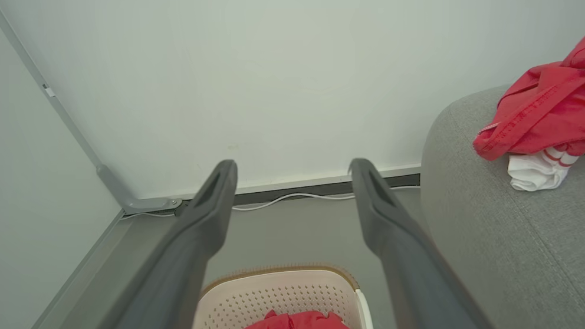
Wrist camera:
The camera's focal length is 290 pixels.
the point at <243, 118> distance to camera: 27.4 inches
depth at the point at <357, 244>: 25.5 inches
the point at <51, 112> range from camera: 26.7 inches
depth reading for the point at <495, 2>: 19.9 inches
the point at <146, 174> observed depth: 32.6 inches
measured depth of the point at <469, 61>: 22.4 inches
